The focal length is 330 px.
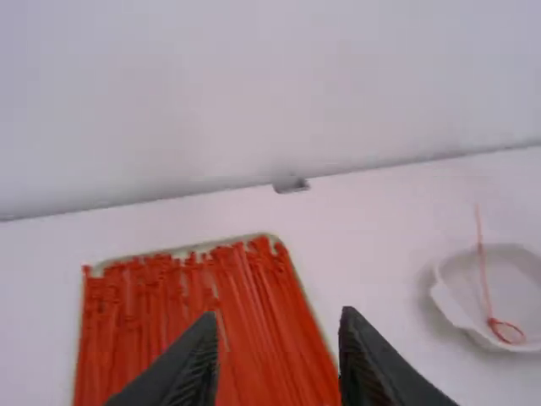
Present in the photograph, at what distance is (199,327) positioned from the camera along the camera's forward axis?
0.260 ft

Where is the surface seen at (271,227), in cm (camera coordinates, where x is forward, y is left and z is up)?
(52.0, 1.0, -3.3)

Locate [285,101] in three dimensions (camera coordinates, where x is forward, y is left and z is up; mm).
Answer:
(525, -12, 166)

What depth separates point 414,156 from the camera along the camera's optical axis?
71.7 cm

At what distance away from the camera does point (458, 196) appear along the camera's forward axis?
627mm

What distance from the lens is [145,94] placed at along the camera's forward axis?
0.445 meters

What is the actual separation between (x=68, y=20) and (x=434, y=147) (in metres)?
0.684

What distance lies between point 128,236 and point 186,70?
0.810ft

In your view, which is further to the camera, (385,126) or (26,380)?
(385,126)

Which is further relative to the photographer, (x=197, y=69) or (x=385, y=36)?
(x=385, y=36)

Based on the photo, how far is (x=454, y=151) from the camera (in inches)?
29.61

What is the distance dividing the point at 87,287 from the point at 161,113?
25.0 cm

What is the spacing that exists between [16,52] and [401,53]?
0.533 metres

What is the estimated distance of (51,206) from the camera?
50.3cm

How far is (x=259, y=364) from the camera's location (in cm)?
35.3

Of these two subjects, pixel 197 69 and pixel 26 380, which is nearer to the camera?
pixel 26 380

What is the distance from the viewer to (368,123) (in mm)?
614

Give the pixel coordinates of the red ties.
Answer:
(232, 309)
